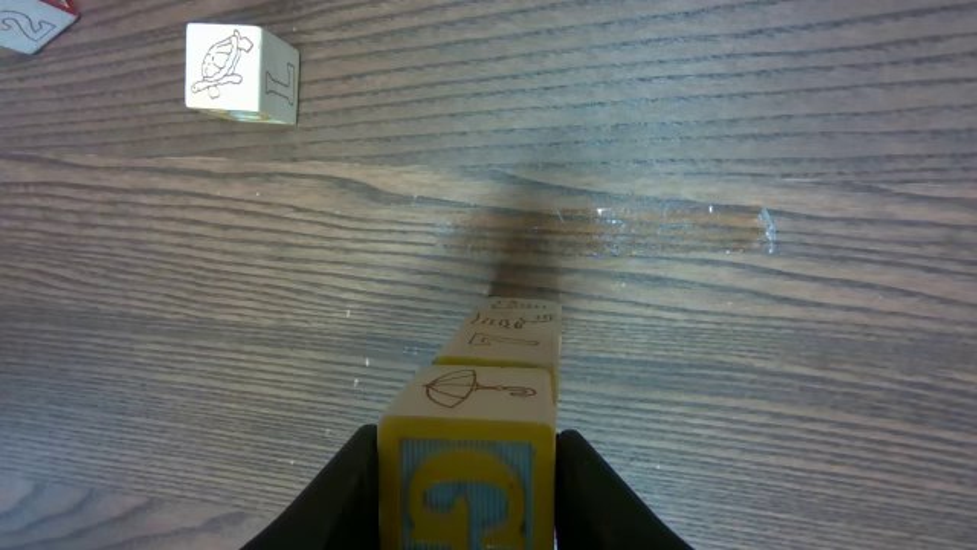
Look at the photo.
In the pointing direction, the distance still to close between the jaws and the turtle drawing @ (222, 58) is 12.4 centimetres.
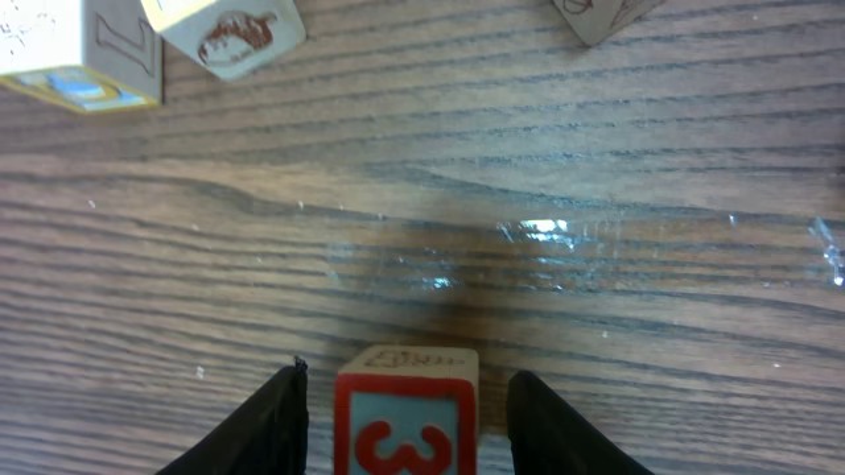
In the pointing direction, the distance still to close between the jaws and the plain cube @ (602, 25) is 4.9 centimetres.
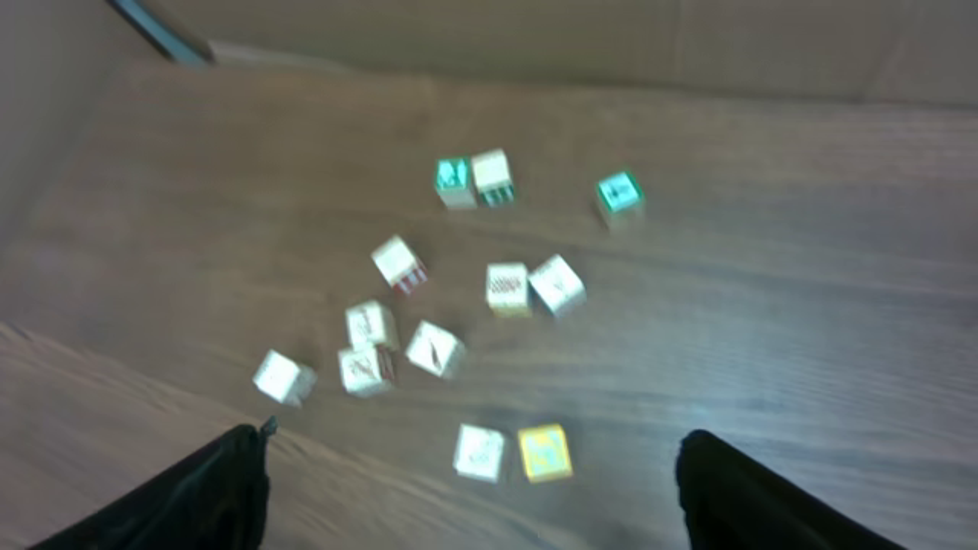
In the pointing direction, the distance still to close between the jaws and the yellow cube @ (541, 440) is 18.5 centimetres.
